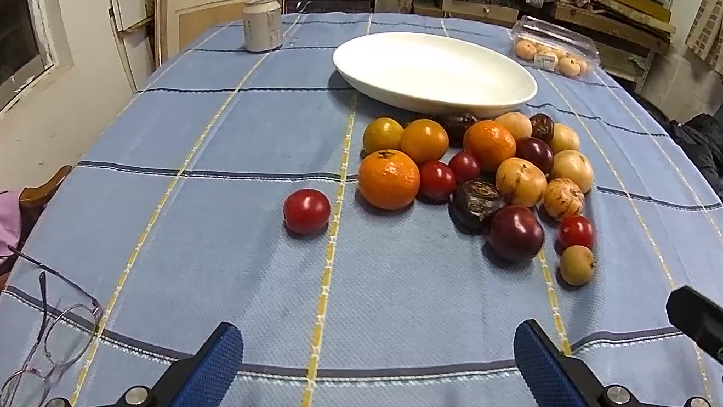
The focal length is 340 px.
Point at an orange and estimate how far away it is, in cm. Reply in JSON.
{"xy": [388, 175], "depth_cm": 23.7}
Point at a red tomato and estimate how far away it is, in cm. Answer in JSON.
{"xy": [306, 208], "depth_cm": 22.5}
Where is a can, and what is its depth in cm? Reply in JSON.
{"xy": [261, 15], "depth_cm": 43.0}
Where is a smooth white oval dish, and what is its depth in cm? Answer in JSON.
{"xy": [428, 74], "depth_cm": 42.2}
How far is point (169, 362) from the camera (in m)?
0.166
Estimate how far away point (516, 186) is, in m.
0.245
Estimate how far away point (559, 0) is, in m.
1.050
